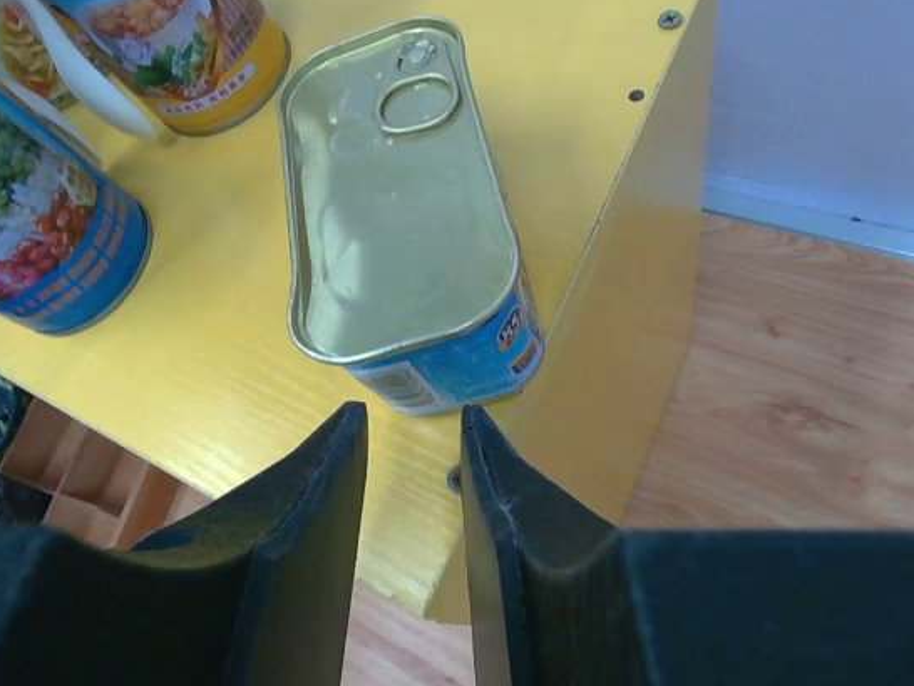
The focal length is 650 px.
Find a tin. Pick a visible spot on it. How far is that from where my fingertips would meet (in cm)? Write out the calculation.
Where the fingertips would meet: at (412, 421), depth: about 14.9 cm
Tin: at (404, 215), depth: about 15.5 cm
Forward = object depth - fingertip depth = 15.5 - 14.9 = 0.6 cm
Right of the fingertips: about -0.2 cm
Down from the fingertips: about -4.8 cm
Straight-line distance = sqrt(forward^2 + right^2 + down^2) = sqrt(0.6^2 + (-0.2)^2 + (-4.8)^2) = 4.8 cm
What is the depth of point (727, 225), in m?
0.556
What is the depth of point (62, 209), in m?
0.210
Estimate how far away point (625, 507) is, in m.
0.472
